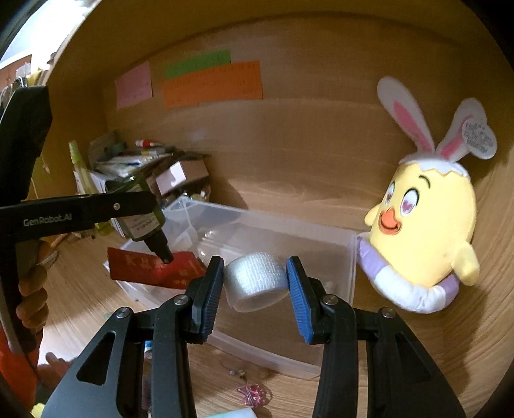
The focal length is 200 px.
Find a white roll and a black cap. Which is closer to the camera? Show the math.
White roll: at (254, 279), depth ~ 10.4 cm
Black cap: at (157, 241), depth ~ 17.7 cm
Depths: 10.4 < 17.7
Closer: white roll
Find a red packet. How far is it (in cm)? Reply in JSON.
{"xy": [127, 266], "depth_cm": 18.2}
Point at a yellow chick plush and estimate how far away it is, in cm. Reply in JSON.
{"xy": [416, 246], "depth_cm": 14.1}
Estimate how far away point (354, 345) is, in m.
0.05
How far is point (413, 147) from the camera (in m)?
0.21
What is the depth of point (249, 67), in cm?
24.2
